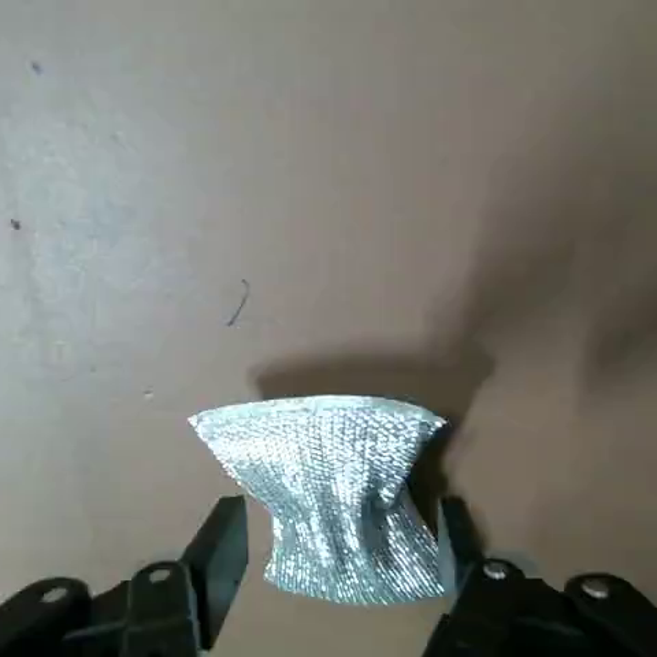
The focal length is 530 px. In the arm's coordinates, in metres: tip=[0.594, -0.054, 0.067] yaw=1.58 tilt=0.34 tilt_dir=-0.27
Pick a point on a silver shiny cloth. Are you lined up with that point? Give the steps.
Silver shiny cloth: at (327, 459)
Where the gripper would land: (360, 440)
Error right in the image ≈ -0.011 m
Error up in the image ≈ -0.007 m
Image right, in the arm's axes = (cos(yaw), sin(yaw)) = (cos(1.58), sin(1.58)) = (-0.009, 1.000)
Image up, in the arm's axes = (-sin(yaw), cos(yaw)) = (-1.000, -0.009)
Move = error right × image right + error up × image up = -0.011 × (-0.009, 1.000) + (-0.007) × (-1.000, -0.009) = (0.007, -0.011) m
Target = tip + move = (0.594, -0.054) + (0.007, -0.011) = (0.601, -0.065) m
Distance to move = √(0.007² + (-0.011)²) = 0.013 m
Lined up (within 0.02 m)? 0.013 < 0.02, so yes
